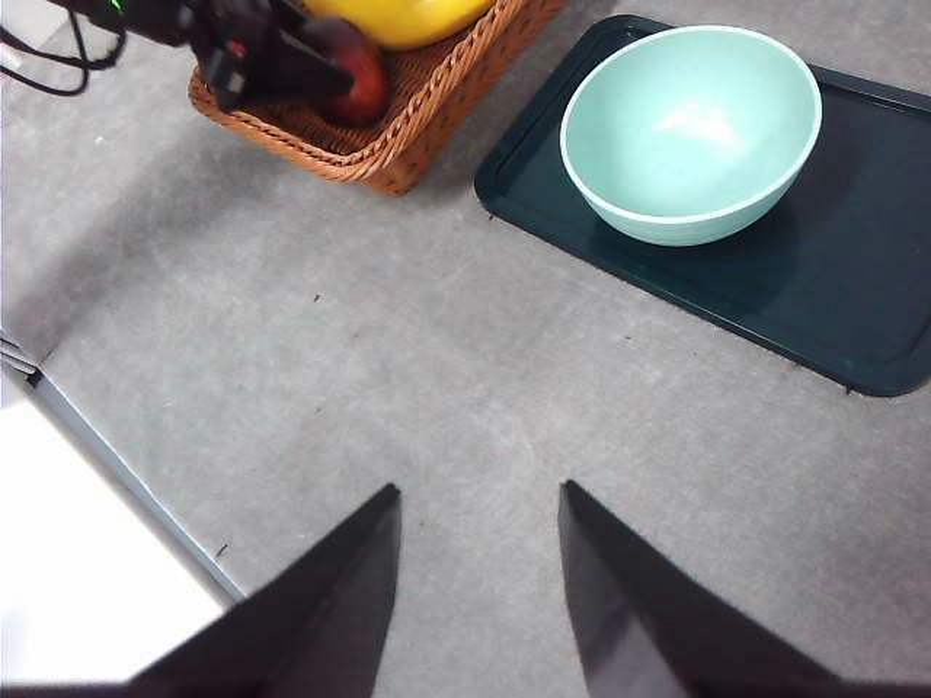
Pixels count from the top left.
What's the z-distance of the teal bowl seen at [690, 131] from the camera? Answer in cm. 37.1 centimeters
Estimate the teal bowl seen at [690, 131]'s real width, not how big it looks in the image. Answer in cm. 12.2 centimeters
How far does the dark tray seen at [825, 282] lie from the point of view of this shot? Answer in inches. 12.7 inches
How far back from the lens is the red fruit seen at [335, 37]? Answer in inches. 16.1 inches
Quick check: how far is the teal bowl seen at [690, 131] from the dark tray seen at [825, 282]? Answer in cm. 11.4 centimeters
